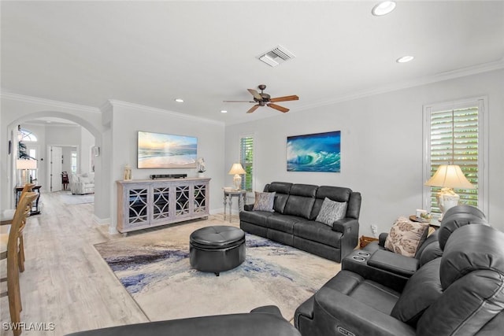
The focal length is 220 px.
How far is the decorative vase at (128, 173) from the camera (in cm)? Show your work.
Endpoints: (127, 164), (127, 180)
Physical size ≈ 32.4 cm
Size in the image = 180 - 164 = 16 px
Distance from the camera = focal length * physical size / size in the image = 220 * 32.4 / 16 = 445.5 cm
